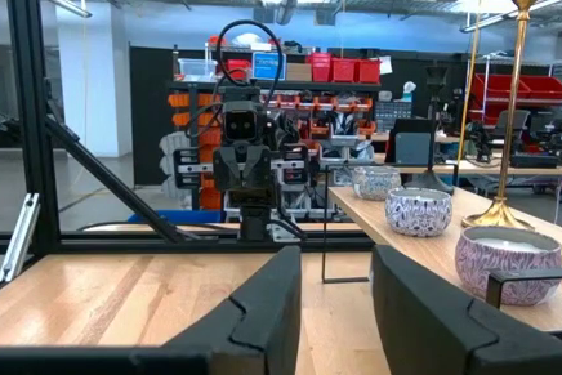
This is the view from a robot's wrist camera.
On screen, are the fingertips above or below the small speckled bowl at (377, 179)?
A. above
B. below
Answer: B
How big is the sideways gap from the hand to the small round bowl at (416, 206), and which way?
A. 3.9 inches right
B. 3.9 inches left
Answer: A
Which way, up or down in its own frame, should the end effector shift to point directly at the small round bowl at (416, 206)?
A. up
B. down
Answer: B
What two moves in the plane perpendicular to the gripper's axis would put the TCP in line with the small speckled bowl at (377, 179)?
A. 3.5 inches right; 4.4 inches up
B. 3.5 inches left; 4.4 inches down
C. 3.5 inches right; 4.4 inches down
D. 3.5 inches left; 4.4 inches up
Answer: C
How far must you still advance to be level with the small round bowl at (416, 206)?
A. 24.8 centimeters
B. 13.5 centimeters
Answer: A
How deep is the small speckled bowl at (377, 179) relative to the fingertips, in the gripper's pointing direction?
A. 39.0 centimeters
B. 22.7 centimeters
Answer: A
